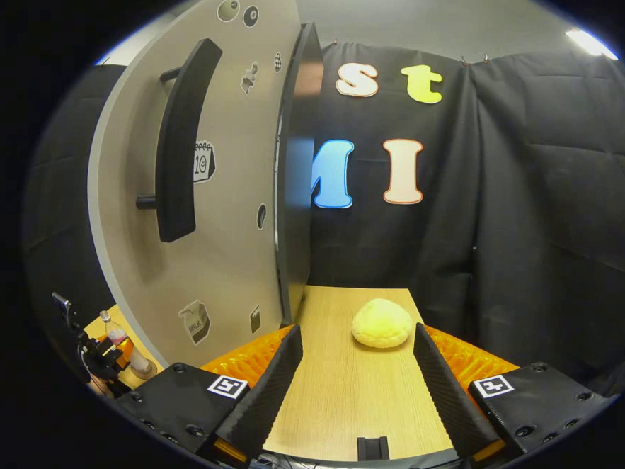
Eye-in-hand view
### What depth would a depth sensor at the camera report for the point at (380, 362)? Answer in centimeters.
45.4

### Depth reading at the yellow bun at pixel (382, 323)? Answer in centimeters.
52.2

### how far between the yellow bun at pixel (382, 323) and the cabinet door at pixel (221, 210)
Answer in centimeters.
49.5

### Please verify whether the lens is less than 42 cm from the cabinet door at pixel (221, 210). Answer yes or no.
Yes

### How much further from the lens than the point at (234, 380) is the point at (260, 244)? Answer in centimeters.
28.3

